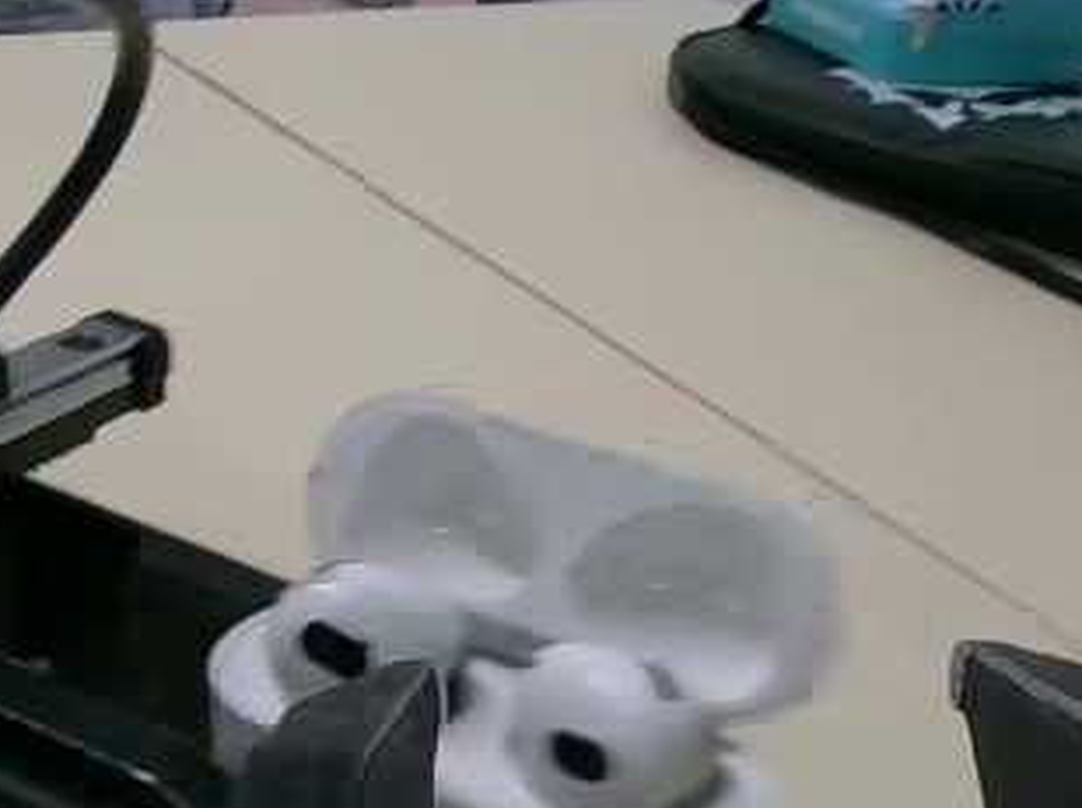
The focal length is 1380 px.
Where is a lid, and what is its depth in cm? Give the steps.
Location: (569, 540)
Endpoints: (328, 442), (832, 643)
Apparent size = √((832 − 328)² + (643 − 442)²) = 543 px
True size ≈ 4.5 cm
Depth = focal length × true size / apparent size = 1380 × 4.5 / 543 = 11.4 cm
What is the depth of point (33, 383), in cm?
16.4
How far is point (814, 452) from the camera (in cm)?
38.3
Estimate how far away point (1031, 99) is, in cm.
61.2
